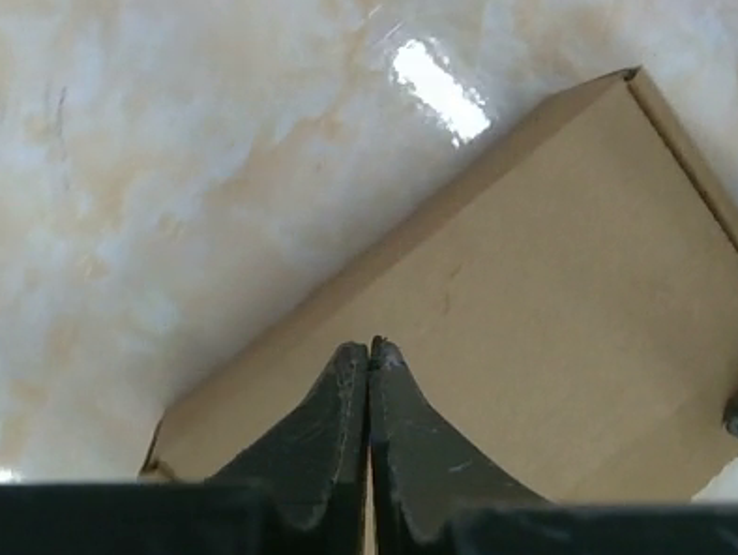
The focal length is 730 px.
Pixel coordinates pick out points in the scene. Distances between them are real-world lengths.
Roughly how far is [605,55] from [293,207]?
0.13 meters

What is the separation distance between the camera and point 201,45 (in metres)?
0.24

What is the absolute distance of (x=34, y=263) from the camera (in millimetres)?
239

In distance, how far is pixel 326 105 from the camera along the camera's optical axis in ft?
0.82

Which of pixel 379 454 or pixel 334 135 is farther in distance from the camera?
pixel 334 135

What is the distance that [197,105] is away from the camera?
0.24 m

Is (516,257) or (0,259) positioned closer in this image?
(516,257)

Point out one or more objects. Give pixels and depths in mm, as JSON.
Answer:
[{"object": "paper box", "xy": [559, 325], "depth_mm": 217}]

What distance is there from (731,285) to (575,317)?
0.05 meters

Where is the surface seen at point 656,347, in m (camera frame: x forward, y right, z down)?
(0.223, 0.087, 0.021)

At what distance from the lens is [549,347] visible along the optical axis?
217mm

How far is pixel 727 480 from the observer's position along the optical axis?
0.953ft

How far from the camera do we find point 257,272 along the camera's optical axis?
9.90 inches

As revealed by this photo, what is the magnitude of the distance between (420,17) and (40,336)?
16.8 cm

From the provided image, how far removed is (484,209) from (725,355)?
3.57 inches

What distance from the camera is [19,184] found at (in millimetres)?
235

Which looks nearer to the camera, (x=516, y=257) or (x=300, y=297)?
(x=516, y=257)

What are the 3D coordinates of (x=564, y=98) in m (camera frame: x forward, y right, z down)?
(0.248, 0.066, -0.061)
